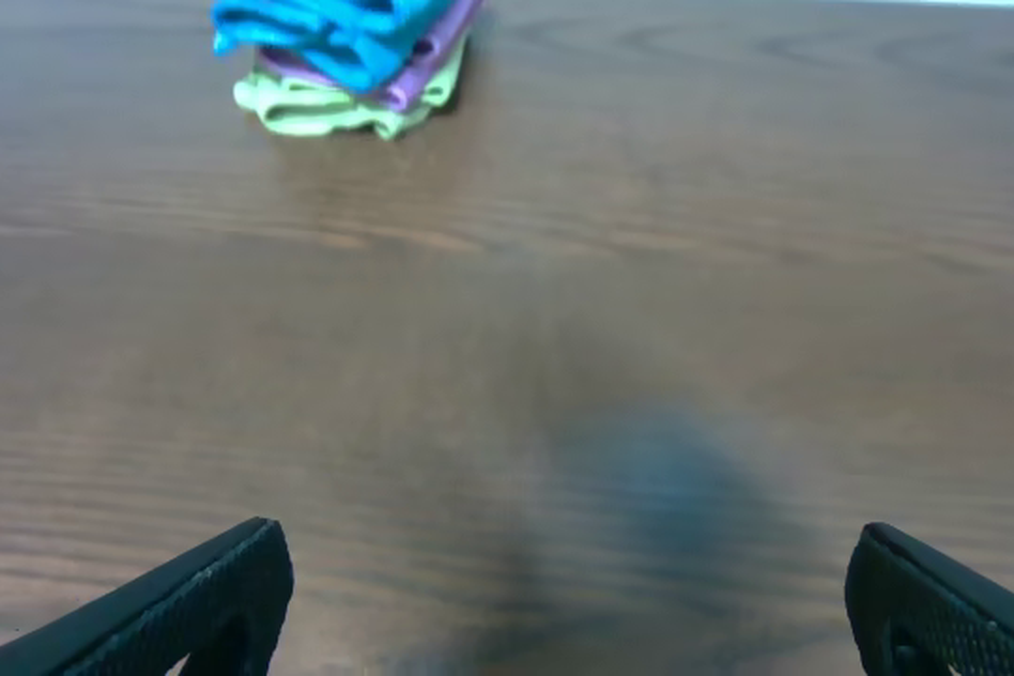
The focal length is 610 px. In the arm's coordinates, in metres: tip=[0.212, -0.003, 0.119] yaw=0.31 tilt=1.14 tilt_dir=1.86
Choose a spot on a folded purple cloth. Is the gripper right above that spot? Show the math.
Folded purple cloth: at (429, 46)
Where the gripper would land: below the image
Gap right in the image ≈ -0.080 m
Gap up in the image ≈ 0.338 m
Image right, in the arm's axes = (cos(yaw), sin(yaw)) = (cos(0.31), sin(0.31)) = (0.952, 0.305)
Image up, in the arm's axes = (-sin(yaw), cos(yaw)) = (-0.305, 0.952)
Move = gap right × image right + gap up × image up = -0.080 × (0.952, 0.305) + 0.338 × (-0.305, 0.952) = (-0.179, 0.297) m
New position = tip + move = (0.212, -0.003) + (-0.179, 0.297) = (0.033, 0.294) m
Distance to move = √((-0.179)² + 0.297²) = 0.347 m
Lined up (within 0.02 m)? 0.347 ≥ 0.02, so no
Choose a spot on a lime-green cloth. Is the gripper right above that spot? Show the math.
Lime-green cloth: at (335, 109)
Where the gripper would land: below the image
Gap right in the image ≈ -0.135 m
Gap up in the image ≈ 0.309 m
Image right, in the arm's axes = (cos(yaw), sin(yaw)) = (cos(0.31), sin(0.31)) = (0.952, 0.305)
Image up, in the arm's axes = (-sin(yaw), cos(yaw)) = (-0.305, 0.952)
Move = gap right × image right + gap up × image up = -0.135 × (0.952, 0.305) + 0.309 × (-0.305, 0.952) = (-0.223, 0.253) m
New position = tip + move = (0.212, -0.003) + (-0.223, 0.253) = (-0.011, 0.250) m
Distance to move = √((-0.223)² + 0.253²) = 0.337 m
Lined up (within 0.02 m)? 0.337 ≥ 0.02, so no
